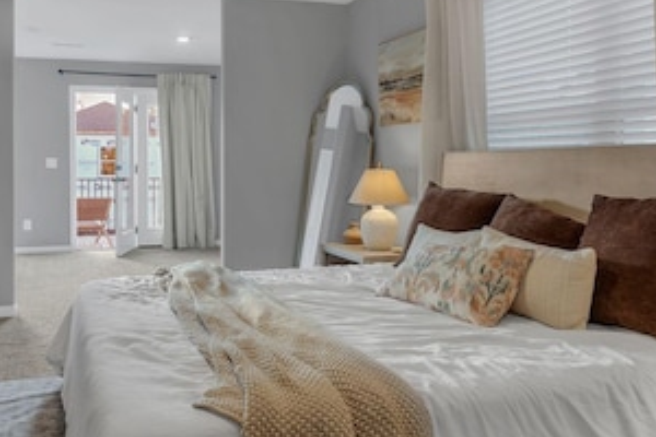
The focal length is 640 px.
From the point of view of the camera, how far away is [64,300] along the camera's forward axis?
4.97 m

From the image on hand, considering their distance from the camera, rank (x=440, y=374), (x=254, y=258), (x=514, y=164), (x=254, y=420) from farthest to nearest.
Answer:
(x=254, y=258) → (x=514, y=164) → (x=440, y=374) → (x=254, y=420)

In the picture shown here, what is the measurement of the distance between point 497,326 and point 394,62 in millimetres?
2632

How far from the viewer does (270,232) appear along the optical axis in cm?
508

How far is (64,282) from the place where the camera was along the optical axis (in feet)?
18.7

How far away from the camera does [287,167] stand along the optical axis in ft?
16.7

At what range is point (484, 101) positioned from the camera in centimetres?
355

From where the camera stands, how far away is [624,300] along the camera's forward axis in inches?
84.8

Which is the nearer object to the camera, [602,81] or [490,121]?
[602,81]

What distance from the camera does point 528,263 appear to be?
2.29 metres

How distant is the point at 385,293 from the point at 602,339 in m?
0.85

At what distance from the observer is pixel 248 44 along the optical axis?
16.0ft

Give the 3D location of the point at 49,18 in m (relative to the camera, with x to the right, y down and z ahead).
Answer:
(-2.55, -1.82, 5.51)

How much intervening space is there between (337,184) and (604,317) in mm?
2735

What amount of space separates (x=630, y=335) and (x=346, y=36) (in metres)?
3.68

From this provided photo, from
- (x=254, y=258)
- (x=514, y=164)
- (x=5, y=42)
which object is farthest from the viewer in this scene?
(x=254, y=258)

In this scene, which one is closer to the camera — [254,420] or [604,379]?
[254,420]

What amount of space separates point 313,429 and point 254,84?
391cm

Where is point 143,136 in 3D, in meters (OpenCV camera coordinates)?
(-2.40, -1.06, 7.99)

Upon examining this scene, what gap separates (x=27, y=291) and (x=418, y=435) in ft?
15.5

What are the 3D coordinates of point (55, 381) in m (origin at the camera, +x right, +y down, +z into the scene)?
(-1.37, 0.81, 3.11)

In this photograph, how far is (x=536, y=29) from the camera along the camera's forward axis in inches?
130

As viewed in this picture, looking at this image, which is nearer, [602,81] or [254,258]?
[602,81]
